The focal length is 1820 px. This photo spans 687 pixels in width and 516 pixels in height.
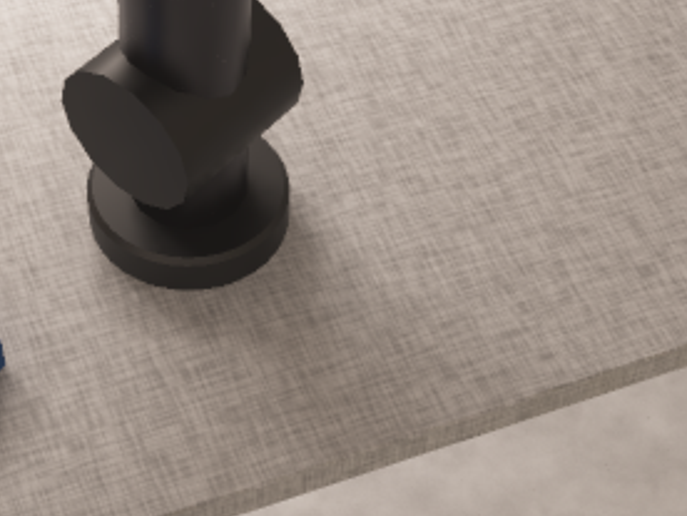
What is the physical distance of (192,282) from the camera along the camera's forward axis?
124.8 cm

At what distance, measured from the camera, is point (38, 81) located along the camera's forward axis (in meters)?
1.371

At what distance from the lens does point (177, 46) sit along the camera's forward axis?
1.107 metres

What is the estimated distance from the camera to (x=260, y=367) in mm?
1222

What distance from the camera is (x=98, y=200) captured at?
1259mm

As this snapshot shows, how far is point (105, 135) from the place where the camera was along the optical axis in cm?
118.3

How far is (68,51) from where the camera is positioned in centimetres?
139.1

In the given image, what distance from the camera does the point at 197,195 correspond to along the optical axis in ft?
4.010
